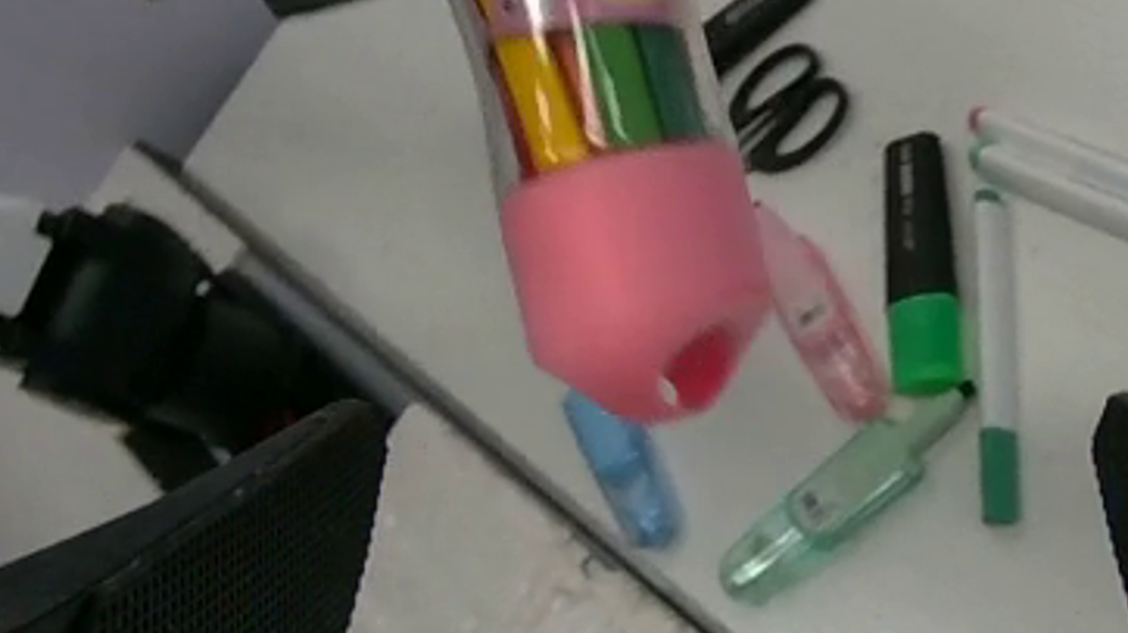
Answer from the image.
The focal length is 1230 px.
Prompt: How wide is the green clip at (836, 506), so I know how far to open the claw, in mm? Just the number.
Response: 26

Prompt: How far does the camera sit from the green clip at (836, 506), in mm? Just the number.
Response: 424

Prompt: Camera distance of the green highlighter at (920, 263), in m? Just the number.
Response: 0.445

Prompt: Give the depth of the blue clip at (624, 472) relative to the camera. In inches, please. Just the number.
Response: 18.9

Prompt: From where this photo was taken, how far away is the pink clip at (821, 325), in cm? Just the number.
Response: 45.9

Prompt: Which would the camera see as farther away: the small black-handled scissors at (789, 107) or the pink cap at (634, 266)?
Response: small black-handled scissors

